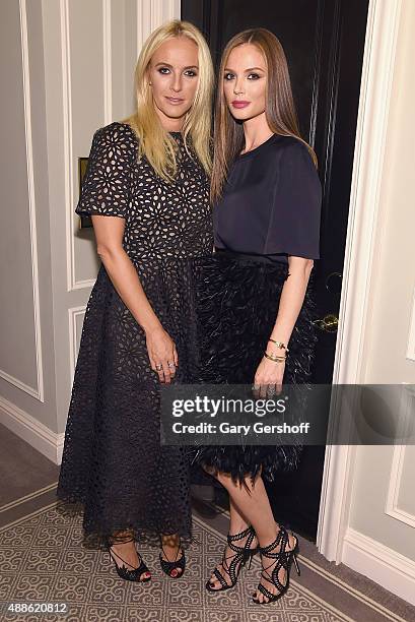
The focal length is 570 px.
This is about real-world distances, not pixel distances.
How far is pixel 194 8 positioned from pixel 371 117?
103 cm

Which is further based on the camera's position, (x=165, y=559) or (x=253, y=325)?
(x=165, y=559)

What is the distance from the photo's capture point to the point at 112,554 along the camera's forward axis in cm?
222

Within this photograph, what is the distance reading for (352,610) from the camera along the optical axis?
2066mm

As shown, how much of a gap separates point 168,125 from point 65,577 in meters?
1.71

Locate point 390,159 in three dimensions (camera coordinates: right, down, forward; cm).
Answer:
(60, -50, 190)

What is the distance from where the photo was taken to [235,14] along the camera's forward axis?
2.22 m

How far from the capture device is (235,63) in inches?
67.6

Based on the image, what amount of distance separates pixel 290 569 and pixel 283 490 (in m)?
0.35

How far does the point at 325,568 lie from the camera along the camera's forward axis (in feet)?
7.49

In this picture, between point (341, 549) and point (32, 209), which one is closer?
point (341, 549)

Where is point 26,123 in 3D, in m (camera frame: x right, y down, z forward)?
(-0.85, -0.88, 2.70)

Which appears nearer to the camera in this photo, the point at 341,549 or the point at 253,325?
the point at 253,325

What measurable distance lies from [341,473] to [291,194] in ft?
3.69

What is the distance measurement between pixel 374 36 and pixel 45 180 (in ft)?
5.13

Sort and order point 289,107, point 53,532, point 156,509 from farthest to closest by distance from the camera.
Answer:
1. point 53,532
2. point 156,509
3. point 289,107

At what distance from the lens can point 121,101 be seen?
280 cm

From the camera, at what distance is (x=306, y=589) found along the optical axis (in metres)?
2.16

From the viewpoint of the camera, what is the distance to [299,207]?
169 centimetres

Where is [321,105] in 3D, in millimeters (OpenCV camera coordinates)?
(404, -731, 2045)

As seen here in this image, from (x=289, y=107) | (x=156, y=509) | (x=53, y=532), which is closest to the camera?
(x=289, y=107)

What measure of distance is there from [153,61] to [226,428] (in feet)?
4.02

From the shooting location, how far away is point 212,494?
256cm
